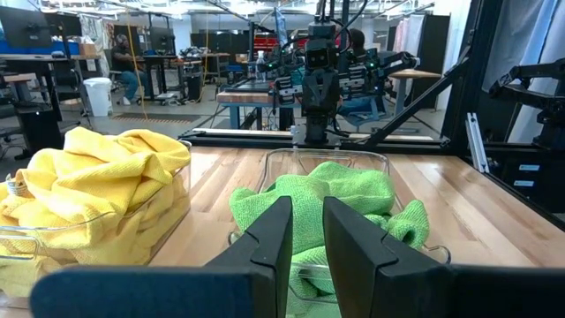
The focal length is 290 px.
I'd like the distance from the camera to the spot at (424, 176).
~2.0 ft
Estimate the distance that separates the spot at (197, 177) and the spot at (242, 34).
~13.7 ft
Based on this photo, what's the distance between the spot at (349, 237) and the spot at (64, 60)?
~14.2 ft
